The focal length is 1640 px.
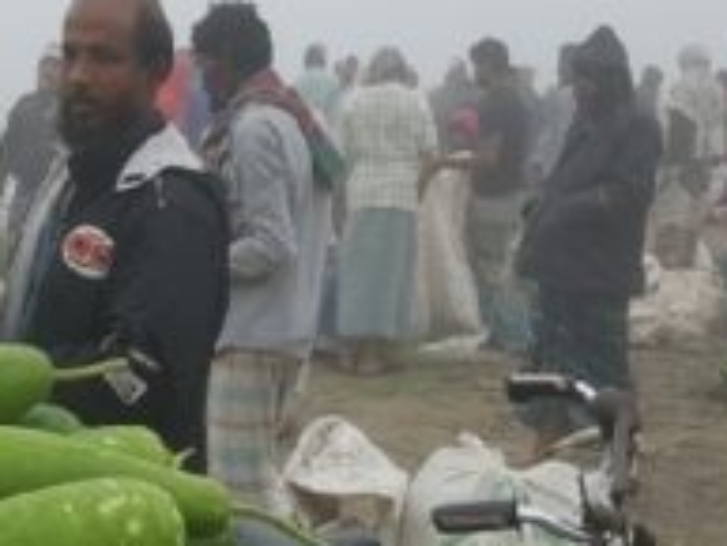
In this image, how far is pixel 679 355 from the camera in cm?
1383

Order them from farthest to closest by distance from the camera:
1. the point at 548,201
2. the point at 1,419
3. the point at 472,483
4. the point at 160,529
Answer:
the point at 548,201, the point at 472,483, the point at 1,419, the point at 160,529

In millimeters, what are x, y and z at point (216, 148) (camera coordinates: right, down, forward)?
(-520, -441, 5808)

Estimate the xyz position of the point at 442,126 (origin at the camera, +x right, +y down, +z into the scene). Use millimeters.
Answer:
(854, -1635, 18563)

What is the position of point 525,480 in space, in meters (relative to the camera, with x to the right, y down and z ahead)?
(0.52, 0.69, 5.60)

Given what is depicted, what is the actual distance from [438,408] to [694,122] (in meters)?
7.75

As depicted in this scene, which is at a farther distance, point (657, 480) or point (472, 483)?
point (657, 480)

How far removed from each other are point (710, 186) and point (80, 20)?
49.7ft

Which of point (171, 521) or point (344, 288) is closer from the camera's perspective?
point (171, 521)

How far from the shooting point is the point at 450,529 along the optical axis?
10.7 feet

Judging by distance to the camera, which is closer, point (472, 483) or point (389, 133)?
point (472, 483)

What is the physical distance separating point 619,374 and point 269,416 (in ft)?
12.1

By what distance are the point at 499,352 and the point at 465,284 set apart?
0.62 meters

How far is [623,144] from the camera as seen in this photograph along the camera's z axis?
881cm

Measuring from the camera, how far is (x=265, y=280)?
5.80m

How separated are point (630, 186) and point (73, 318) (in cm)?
571

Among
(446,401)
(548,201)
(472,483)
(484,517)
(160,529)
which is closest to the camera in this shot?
(160,529)

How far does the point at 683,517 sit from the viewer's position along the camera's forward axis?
8642 mm

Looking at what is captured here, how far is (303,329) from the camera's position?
5900mm

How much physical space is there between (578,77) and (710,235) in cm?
1349

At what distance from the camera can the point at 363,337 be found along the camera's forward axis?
12337 millimetres

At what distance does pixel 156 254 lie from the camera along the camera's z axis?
11.3 ft

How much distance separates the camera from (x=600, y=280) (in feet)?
29.2
